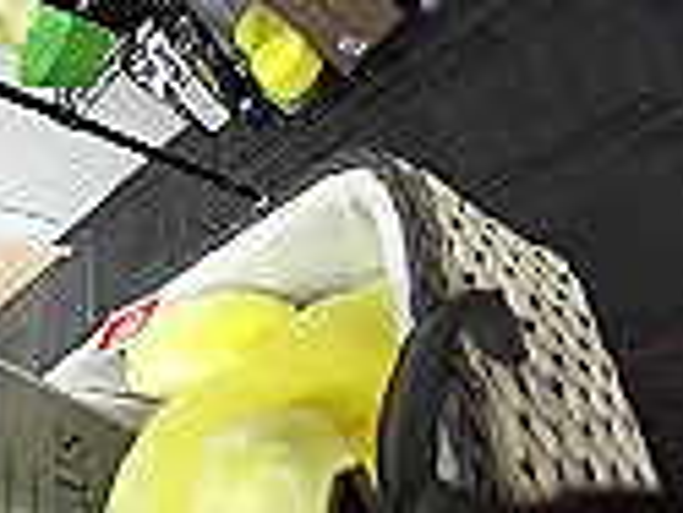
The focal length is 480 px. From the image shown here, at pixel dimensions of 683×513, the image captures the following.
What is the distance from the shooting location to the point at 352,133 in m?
1.17

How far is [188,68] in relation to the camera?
1010mm

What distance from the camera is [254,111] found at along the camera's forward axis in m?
1.33

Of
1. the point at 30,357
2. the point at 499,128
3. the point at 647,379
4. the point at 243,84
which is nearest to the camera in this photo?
the point at 647,379

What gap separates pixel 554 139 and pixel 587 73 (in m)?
0.12

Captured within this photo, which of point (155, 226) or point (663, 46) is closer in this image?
point (663, 46)

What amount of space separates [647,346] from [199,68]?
981 mm

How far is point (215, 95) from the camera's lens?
3.463 feet

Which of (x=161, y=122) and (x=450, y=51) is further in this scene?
(x=161, y=122)

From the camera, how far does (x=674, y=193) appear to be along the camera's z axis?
75.6 cm

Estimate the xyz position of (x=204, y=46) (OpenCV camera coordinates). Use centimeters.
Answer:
(-30.9, -47.5, 105.4)

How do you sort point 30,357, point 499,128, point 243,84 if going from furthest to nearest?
point 30,357 → point 243,84 → point 499,128

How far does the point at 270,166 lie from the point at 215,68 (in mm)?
328

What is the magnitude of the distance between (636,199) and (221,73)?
85.2 centimetres

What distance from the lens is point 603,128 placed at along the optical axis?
0.83 metres

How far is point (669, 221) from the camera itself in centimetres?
75.3

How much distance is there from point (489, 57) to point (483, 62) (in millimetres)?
14

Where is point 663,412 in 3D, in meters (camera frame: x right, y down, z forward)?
(0.451, 0.219, 0.708)

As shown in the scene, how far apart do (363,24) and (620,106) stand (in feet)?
1.49

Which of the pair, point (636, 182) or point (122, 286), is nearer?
point (636, 182)

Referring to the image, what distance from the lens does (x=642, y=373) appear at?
2.402ft

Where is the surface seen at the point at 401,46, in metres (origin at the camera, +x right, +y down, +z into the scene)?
(0.126, -0.450, 1.038)

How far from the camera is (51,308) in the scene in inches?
80.10
